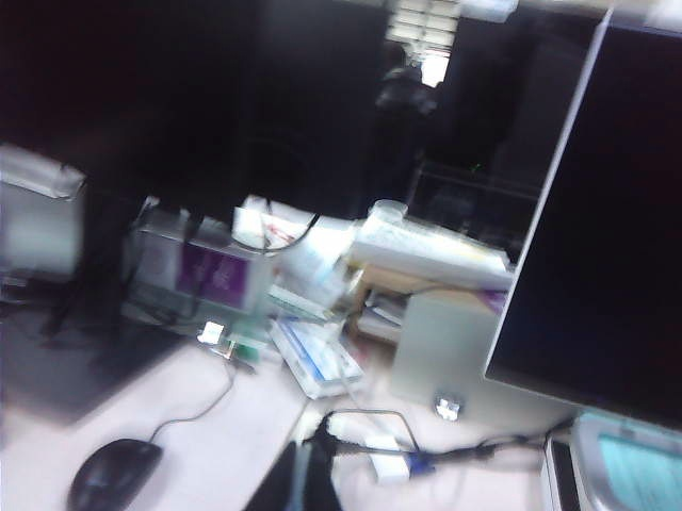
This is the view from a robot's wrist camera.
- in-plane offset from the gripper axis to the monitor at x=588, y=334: right by 22 cm; down by 19 cm
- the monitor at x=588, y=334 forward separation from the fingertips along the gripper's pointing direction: 28 cm
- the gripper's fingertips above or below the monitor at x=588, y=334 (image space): below
